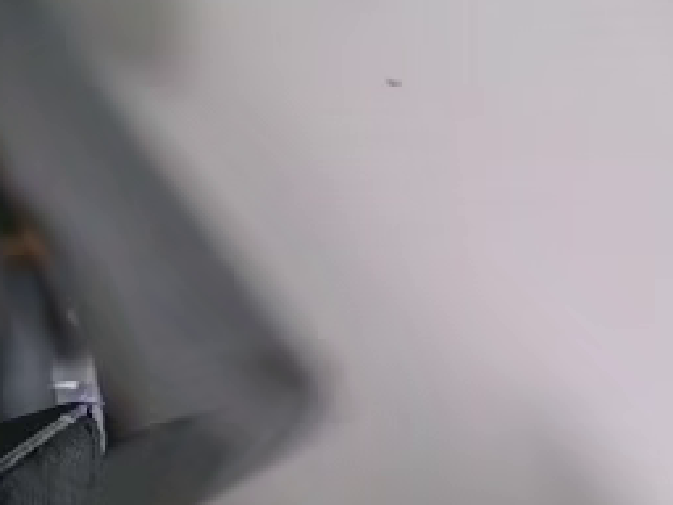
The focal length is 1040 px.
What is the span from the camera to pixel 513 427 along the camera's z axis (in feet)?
0.65

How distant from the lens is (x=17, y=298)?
149 millimetres

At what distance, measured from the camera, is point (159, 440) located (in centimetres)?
14.6

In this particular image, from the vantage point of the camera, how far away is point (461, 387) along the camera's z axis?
0.20 meters

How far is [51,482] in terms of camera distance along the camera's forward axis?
84mm
